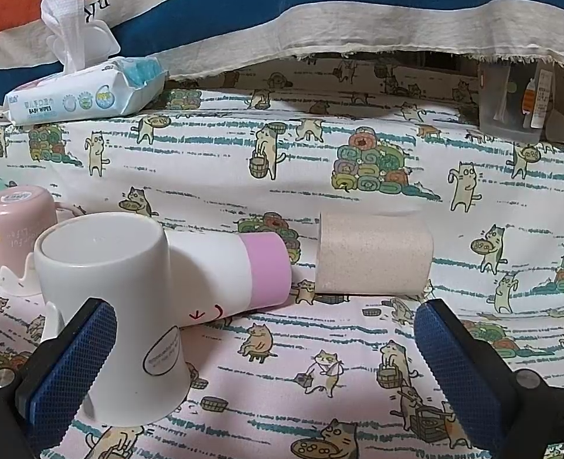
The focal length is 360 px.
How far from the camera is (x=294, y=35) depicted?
0.947 ft

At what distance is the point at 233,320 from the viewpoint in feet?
0.955

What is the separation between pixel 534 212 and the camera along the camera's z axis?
0.320 meters

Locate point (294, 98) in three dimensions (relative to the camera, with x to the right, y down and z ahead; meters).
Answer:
(0.015, -0.157, 0.416)

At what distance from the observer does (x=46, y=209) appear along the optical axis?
28.8 cm

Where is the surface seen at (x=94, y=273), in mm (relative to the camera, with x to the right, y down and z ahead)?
(-85, 21, 147)

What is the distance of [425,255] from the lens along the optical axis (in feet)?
0.991

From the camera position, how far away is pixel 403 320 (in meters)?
0.296

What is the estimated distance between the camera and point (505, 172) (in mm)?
311

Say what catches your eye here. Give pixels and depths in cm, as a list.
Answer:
- pink-banded cup [234,276]: 25.3 cm

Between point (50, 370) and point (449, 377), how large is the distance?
9.9cm

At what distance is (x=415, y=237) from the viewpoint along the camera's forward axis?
305mm

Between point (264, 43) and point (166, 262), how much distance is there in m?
0.275

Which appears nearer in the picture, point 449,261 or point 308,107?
point 449,261

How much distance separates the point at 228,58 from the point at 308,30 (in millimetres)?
136

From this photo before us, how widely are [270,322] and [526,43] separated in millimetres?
319

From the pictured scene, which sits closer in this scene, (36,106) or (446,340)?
(446,340)

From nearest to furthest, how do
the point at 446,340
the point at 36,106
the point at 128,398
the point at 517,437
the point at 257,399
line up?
the point at 517,437 → the point at 446,340 → the point at 128,398 → the point at 257,399 → the point at 36,106
